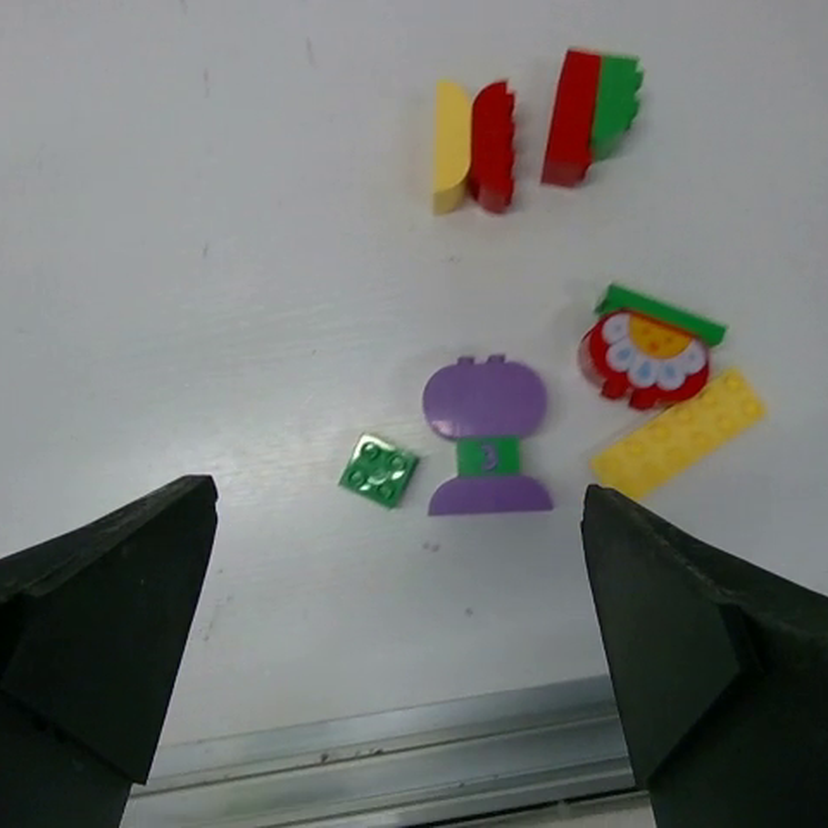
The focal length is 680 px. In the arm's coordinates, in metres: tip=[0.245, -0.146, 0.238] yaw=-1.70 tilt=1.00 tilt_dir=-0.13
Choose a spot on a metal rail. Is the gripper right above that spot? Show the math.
Metal rail: pixel (388, 768)
Where the gripper would land: (417, 500)
Gap right in the image ≈ -0.015 m
Gap up in the image ≈ -0.146 m
Image right, in the arm's axes = (cos(yaw), sin(yaw)) = (cos(-1.70), sin(-1.70)) = (-0.129, -0.992)
Image up, in the arm's axes = (-sin(yaw), cos(yaw)) = (0.992, -0.129)
Move = gap right * image right + gap up * image up = -0.015 * (-0.129, -0.992) + (-0.146) * (0.992, -0.129) = (-0.143, 0.034) m
Target = tip + move = (0.245, -0.146) + (-0.143, 0.034) = (0.102, -0.112) m
Distance to move = sqrt((-0.143)^2 + 0.034^2) = 0.147 m
Lined up (within 0.02 m)? 0.147 >= 0.02, so no
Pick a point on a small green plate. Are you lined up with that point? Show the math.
Small green plate: pixel (378, 470)
Where the gripper would land: (417, 500)
Gap right in the image ≈ -0.021 m
Gap up in the image ≈ 0.015 m
Image right, in the arm's axes = (cos(yaw), sin(yaw)) = (cos(-1.70), sin(-1.70)) = (-0.129, -0.992)
Image up, in the arm's axes = (-sin(yaw), cos(yaw)) = (0.992, -0.129)
Move = gap right * image right + gap up * image up = -0.021 * (-0.129, -0.992) + 0.015 * (0.992, -0.129) = (0.018, 0.019) m
Target = tip + move = (0.245, -0.146) + (0.018, 0.019) = (0.263, -0.127) m
Distance to move = sqrt(0.018^2 + 0.019^2) = 0.026 m
Lined up (within 0.02 m)? 0.026 >= 0.02, so no
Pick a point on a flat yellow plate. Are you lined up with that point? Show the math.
Flat yellow plate: pixel (678, 432)
Where the gripper would land: (417, 500)
Gap right in the image ≈ 0.139 m
Gap up in the image ≈ 0.036 m
Image right, in the arm's axes = (cos(yaw), sin(yaw)) = (cos(-1.70), sin(-1.70)) = (-0.129, -0.992)
Image up, in the arm's axes = (-sin(yaw), cos(yaw)) = (0.992, -0.129)
Move = gap right * image right + gap up * image up = 0.139 * (-0.129, -0.992) + 0.036 * (0.992, -0.129) = (0.018, -0.143) m
Target = tip + move = (0.245, -0.146) + (0.018, -0.143) = (0.263, -0.289) m
Distance to move = sqrt(0.018^2 + (-0.143)^2) = 0.144 m
Lined up (within 0.02 m)? 0.144 >= 0.02, so no
